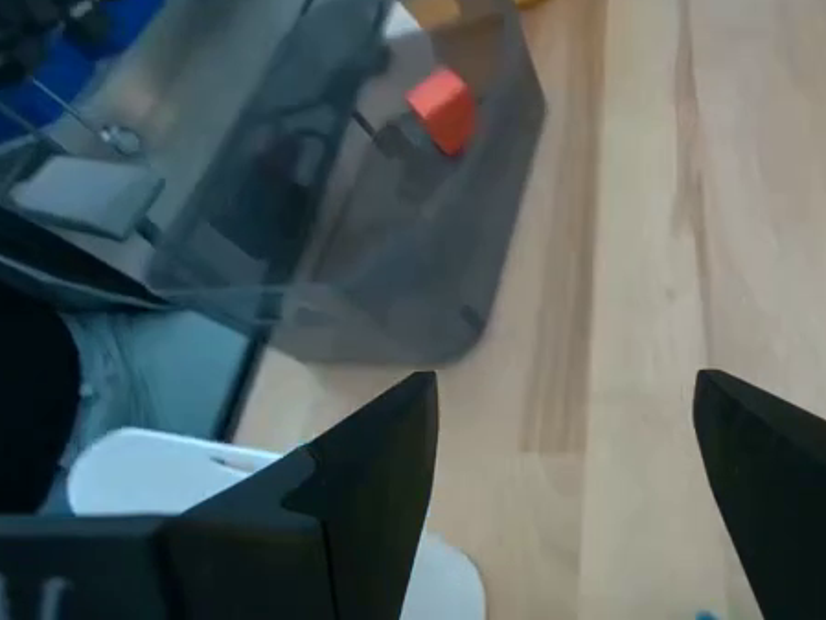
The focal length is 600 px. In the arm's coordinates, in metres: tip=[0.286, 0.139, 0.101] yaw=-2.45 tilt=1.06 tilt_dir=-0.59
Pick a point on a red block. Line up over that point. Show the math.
Red block: at (440, 109)
Going straight down, the gripper lands at: (696, 534)
Gap right in the picture ≈ -0.085 m
Gap up in the picture ≈ 0.216 m
Picture right, in the arm's axes = (cos(yaw), sin(yaw)) = (cos(-2.45), sin(-2.45)) = (-0.770, -0.638)
Picture up, in the arm's axes = (-sin(yaw), cos(yaw)) = (0.638, -0.770)
Move = gap right * picture right + gap up * picture up = -0.085 * (-0.770, -0.638) + 0.216 * (0.638, -0.770) = (0.203, -0.112) m
New position = tip + move = (0.286, 0.139) + (0.203, -0.112) = (0.489, 0.027) m
Length of the move = sqrt(0.203^2 + (-0.112)^2) = 0.232 m
Lined up before moving (within 0.02 m)? 0.232 >= 0.02, so no
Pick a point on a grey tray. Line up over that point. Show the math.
Grey tray: at (359, 199)
Going straight down, the gripper lands at: (696, 534)
Gap right in the picture ≈ -0.159 m
Gap up in the picture ≈ 0.208 m
Picture right, in the arm's axes = (cos(yaw), sin(yaw)) = (cos(-2.45), sin(-2.45)) = (-0.770, -0.638)
Picture up, in the arm's axes = (-sin(yaw), cos(yaw)) = (0.638, -0.770)
Move = gap right * picture right + gap up * picture up = -0.159 * (-0.770, -0.638) + 0.208 * (0.638, -0.770) = (0.255, -0.059) m
New position = tip + move = (0.286, 0.139) + (0.255, -0.059) = (0.541, 0.080) m
Length of the move = sqrt(0.255^2 + (-0.059)^2) = 0.262 m
Lined up before moving (within 0.02 m)? 0.262 >= 0.02, so no
